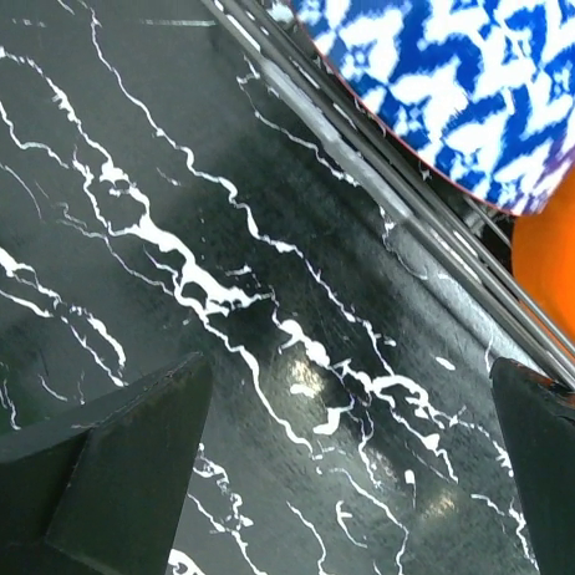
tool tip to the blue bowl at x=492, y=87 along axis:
31 mm
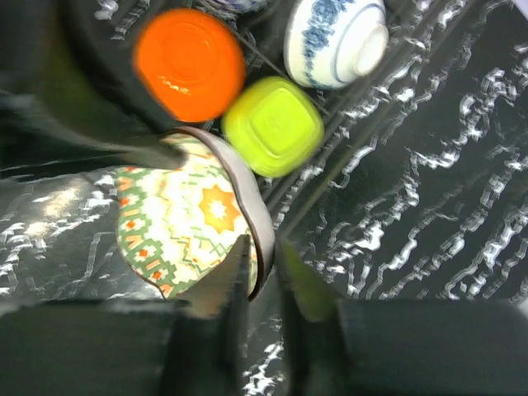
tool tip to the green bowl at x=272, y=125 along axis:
194 mm
